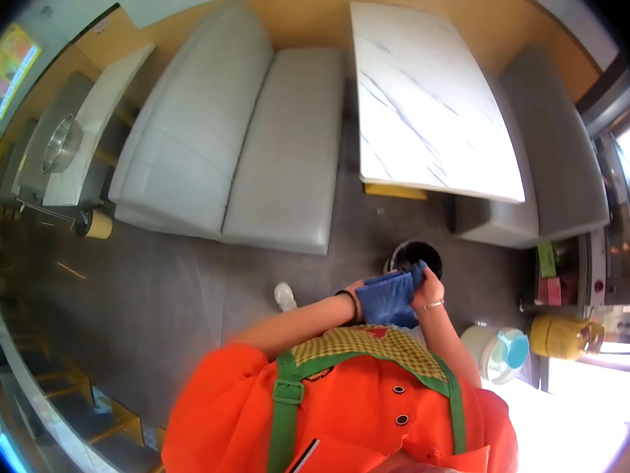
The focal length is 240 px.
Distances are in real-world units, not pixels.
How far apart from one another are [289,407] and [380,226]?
1.230 metres

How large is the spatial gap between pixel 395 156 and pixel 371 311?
0.443m

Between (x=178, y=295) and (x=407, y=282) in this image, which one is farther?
(x=178, y=295)

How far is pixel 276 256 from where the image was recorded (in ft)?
4.033

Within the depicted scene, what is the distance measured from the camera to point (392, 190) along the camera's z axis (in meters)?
1.250

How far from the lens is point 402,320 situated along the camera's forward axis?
1.791 ft

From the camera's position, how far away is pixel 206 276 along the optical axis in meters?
1.310

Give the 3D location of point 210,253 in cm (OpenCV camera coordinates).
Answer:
(-59.8, 9.7, 129.0)

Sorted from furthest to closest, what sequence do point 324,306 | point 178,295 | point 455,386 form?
1. point 178,295
2. point 324,306
3. point 455,386

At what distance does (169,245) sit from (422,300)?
1496mm

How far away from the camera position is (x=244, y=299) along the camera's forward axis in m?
1.265

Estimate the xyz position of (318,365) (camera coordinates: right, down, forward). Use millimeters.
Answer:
(4, 128, 217)

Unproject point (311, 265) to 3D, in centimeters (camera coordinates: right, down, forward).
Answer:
(-1.8, 15.4, 126.8)

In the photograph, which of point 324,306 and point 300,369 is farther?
point 324,306

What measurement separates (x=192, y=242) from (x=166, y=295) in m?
0.469

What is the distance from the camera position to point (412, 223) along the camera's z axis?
1.290 metres

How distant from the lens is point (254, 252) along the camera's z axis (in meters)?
1.229

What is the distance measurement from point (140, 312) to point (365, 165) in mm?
1939

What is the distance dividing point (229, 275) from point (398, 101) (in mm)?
1164

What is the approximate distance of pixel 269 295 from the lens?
1250 millimetres

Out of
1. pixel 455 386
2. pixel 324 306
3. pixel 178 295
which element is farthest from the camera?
pixel 178 295

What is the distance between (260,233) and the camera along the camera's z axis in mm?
959
